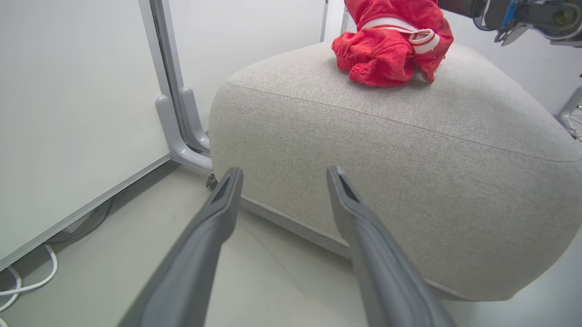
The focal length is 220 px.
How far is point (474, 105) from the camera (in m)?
0.268
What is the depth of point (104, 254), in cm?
45.8
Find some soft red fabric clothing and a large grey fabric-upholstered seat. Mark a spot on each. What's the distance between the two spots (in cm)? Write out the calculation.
Soft red fabric clothing: at (386, 50), depth ≈ 26.6 cm
Large grey fabric-upholstered seat: at (386, 159), depth ≈ 27.3 cm
Difference across the image ≈ 13.2 cm
Depth difference = 27.3 − 26.6 = 0.7 cm
Straight-line distance = √(difference across the image² + depth difference²) = √(13.2² + 0.7²) = 13.2 cm
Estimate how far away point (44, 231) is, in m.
0.403
